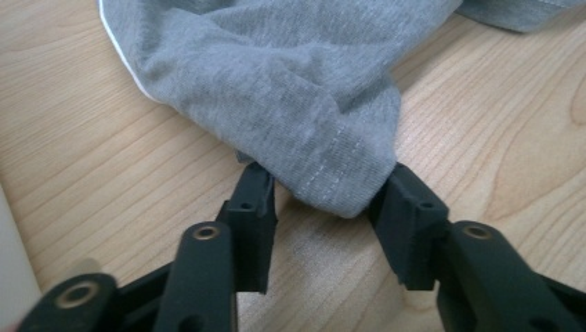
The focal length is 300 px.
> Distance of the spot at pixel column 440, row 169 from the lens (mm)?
The depth is 117 millimetres.
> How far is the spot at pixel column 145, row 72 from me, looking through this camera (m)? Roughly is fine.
0.11 metres.
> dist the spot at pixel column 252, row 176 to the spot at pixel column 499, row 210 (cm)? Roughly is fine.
~9 centimetres
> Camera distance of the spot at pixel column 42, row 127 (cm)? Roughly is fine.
The camera is 15 centimetres from the spot at pixel column 42, row 127.
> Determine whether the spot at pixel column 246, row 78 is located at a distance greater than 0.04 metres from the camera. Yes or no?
Yes.
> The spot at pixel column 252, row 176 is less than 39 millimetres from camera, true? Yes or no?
No.
